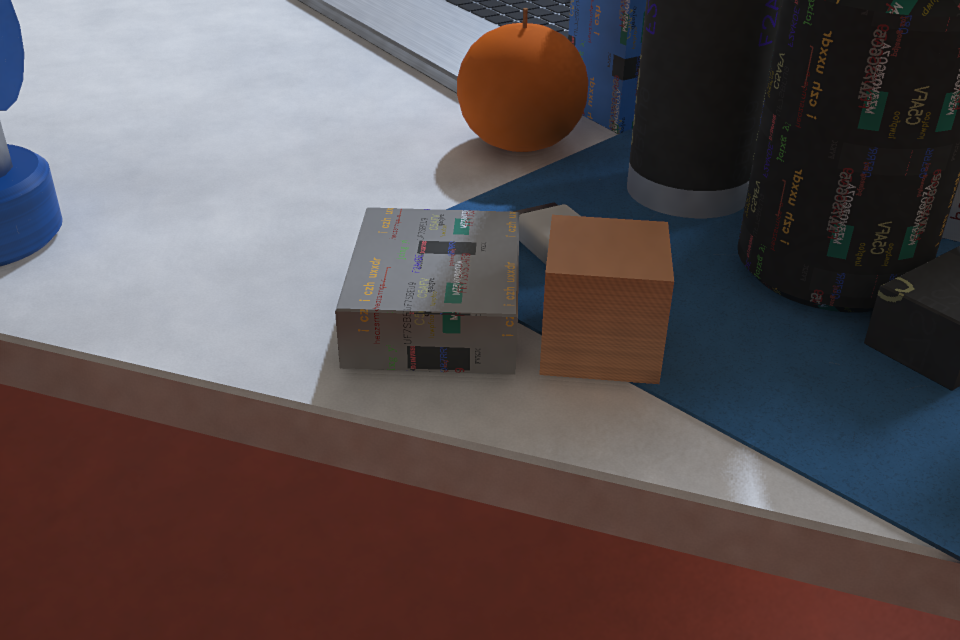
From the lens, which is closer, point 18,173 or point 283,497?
point 18,173

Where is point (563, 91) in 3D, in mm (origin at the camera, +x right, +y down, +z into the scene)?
(45, -122, 515)

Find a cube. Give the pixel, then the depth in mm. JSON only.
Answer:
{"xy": [606, 299], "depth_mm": 351}

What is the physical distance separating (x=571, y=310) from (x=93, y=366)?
0.19 m

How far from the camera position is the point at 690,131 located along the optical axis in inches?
18.12

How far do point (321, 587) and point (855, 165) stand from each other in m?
0.87

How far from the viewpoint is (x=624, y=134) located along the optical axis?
1.881ft

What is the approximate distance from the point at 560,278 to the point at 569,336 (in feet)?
0.08

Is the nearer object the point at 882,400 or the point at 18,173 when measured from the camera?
the point at 882,400

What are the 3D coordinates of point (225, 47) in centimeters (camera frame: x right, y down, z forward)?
(-18.6, -19.9, 70.4)

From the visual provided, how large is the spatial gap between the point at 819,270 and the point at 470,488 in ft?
0.57

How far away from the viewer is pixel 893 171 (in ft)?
1.22

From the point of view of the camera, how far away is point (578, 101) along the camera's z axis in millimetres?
526

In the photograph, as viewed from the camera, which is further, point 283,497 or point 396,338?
point 283,497

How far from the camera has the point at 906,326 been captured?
37.4 cm

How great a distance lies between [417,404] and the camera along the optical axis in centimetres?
35.9

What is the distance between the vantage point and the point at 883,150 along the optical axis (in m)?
0.37

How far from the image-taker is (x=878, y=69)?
1.153 ft
